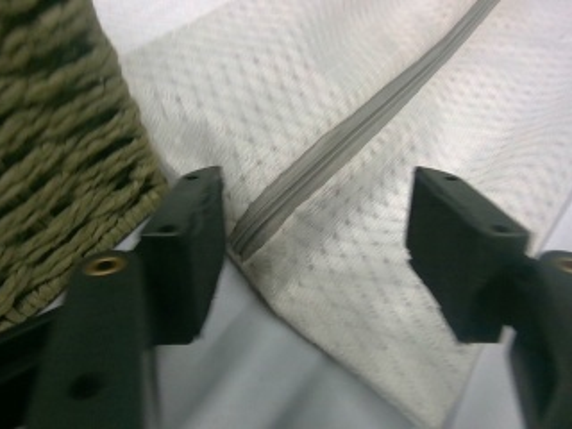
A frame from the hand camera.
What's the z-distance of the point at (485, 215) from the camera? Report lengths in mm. Approx. 81mm.
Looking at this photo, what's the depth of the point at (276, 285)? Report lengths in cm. Approx. 12.1cm.
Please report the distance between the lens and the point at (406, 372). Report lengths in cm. Approx. 11.4cm.
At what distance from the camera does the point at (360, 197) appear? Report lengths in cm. Approx. 13.4cm.
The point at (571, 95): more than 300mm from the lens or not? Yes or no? No.
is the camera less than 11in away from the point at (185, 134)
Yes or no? Yes.
